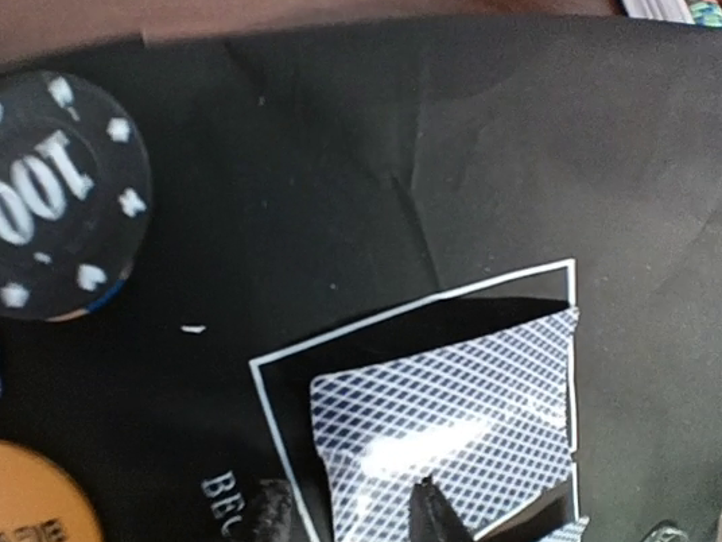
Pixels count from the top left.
Estimate the camera's range to pixel (419, 264). Roughly is fine.
11cm
Estimate the camera's range to pixel (107, 134). Roughly is fine.
6cm
Estimate the camera's range to pixel (504, 337). Roughly is fine.
12cm
Estimate the camera's range to pixel (195, 414). Roughly is fine.
9cm
Estimate the camera's range to pixel (528, 352). Roughly is fine.
13cm
Estimate the camera's range to pixel (476, 425). Roughly is fine.
12cm
What depth would a depth sensor at the camera report for pixel (113, 247)? Roughly is fine.
6cm
